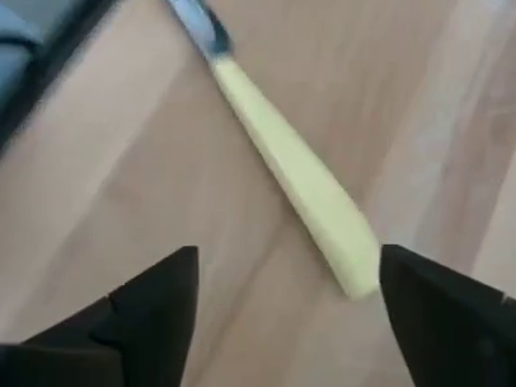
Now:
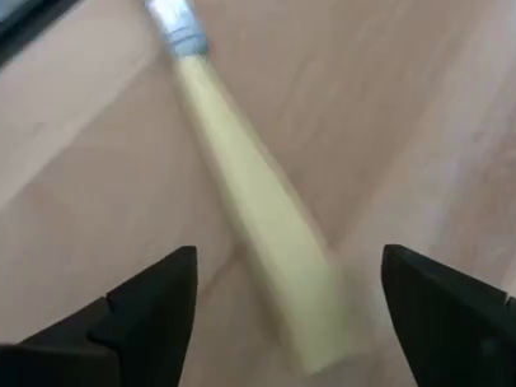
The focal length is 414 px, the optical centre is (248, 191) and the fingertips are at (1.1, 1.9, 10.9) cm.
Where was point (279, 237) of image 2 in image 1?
[317, 203]
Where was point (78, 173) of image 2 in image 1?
[146, 170]
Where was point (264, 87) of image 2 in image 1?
[286, 77]
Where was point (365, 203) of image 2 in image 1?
[379, 168]
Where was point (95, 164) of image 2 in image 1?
[160, 160]
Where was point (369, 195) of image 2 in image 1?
[382, 161]
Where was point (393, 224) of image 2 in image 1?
[403, 181]
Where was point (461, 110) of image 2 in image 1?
[448, 80]
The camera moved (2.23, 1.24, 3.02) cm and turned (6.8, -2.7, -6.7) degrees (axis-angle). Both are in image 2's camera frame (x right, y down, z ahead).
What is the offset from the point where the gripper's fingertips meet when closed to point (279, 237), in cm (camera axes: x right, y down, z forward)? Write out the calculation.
In image 1: (317, 203)
Lens distortion: small
Without the rotation = (317, 203) rotated by (-6.8, 2.7, 6.7) degrees = (333, 262)
Shift in x = 333 − 279 = 54 px
Pixels from centre = 333 − 248 = 85 px
Depth = (focal length × move right − pixels from centre × move ahead) / shift = (414 × 2.23 − 85 × 3.02) / 54 = (923.22 − 256.7) / 54 = 666.52 / 54 = 12.3 cm
Right of the camera = (x − centre x) × depth / focal length = (279 − 248) × 12.3 / 414 = 0.9 cm
Down from the camera = (y − centre y) × depth / focal length = (237 − 191) × 12.3 / 414 = 1.4 cm
Offset = (right, down, depth) − fingertips = (0.9, 1.4, 12.3) − (1.1, 1.9, 10.9) = (-0.2, -0.5, 1.4) cm
Between the fingers? maybe
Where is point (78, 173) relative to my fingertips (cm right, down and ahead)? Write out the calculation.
In image 1: (146, 170)
Lens distortion: small
Without the rotation = (146, 170) rotated by (-6.8, 2.7, 6.7) degrees = (167, 209)
Shift in x = 167 − 78 = 89 px
Pixels from centre = 167 − 248 = -81 px
Depth = (focal length × move right − pixels from centre × move ahead) / shift = (414 × 2.23 − (-81) × 3.02) / 89 = (923.22 − (-244.62)) / 89 = 1167.84 / 89 = 13.1 cm
Right of the camera = (x − centre x) × depth / focal length = (78 − 248) × 13.1 / 414 = -5.4 cm
Down from the camera = (y − centre y) × depth / focal length = (173 − 191) × 13.1 / 414 = -0.6 cm
Offset = (right, down, depth) − fingertips = (-5.4, -0.6, 13.1) − (1.1, 1.9, 10.9) = (-6.5, -2.5, 2.2) cm
Between the fingers? no
